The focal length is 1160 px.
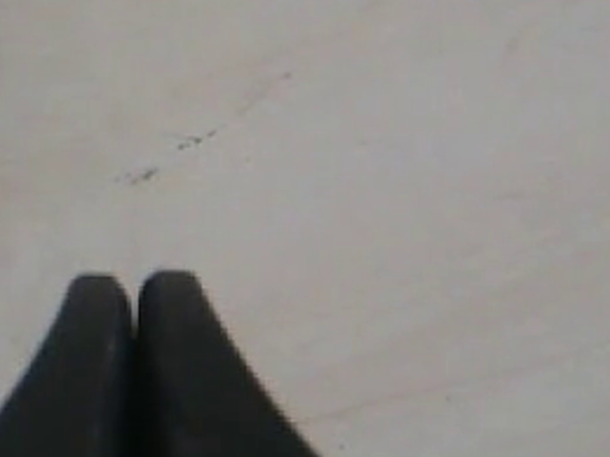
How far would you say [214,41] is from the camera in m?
0.298

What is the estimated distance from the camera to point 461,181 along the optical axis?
0.905 ft

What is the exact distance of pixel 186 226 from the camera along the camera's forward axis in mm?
277

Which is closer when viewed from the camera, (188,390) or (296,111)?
(188,390)

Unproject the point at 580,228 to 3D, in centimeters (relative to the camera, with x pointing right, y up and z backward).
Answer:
(5.9, 0.1, -26.9)

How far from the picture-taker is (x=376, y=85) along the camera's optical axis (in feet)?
0.946

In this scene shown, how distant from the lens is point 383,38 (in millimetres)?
294

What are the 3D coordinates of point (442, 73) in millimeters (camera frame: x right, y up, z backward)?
(33, 38, -288)

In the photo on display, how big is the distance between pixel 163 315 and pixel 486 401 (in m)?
0.158

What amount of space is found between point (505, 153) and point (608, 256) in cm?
3.1

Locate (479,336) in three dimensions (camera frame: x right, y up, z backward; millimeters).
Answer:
(36, -22, -261)

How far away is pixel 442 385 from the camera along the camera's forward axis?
25.7 cm

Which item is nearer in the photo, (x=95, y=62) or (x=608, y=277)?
(x=608, y=277)

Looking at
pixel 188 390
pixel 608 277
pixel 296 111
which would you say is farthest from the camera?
pixel 296 111

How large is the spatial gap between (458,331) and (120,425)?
175mm

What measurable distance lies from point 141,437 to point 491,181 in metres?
0.185

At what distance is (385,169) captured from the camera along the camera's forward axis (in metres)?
0.279

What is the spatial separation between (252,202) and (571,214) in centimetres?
7.0

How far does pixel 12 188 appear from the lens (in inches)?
11.25

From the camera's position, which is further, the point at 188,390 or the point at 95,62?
the point at 95,62

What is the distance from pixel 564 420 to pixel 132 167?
110 mm

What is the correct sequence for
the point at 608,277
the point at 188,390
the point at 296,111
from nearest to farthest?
the point at 188,390, the point at 608,277, the point at 296,111

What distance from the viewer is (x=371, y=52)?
29.3cm
